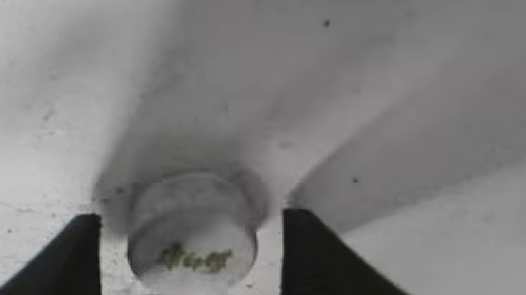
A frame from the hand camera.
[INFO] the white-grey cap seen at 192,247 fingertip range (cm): 2
